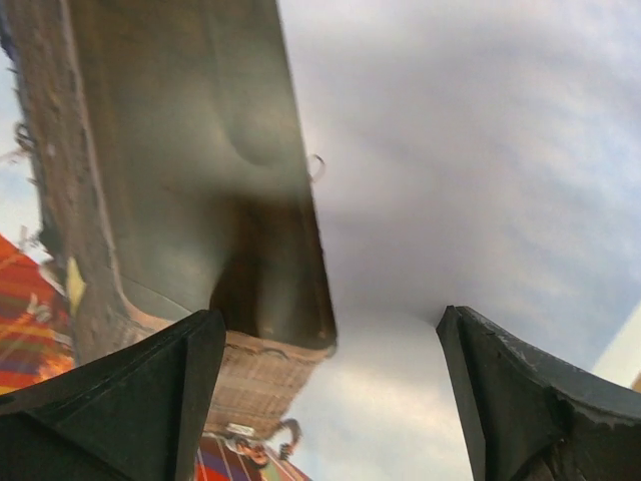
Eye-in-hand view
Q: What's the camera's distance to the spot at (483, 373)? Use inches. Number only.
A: 4.4
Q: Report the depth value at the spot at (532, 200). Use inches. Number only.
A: 5.3
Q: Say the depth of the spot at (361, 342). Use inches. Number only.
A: 5.9
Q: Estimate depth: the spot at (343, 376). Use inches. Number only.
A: 6.0
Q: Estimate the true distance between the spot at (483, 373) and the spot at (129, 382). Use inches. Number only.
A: 3.4
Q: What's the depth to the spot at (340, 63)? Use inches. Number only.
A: 5.0
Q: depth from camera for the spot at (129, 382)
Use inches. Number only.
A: 3.5
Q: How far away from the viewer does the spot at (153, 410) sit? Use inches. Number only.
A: 3.9
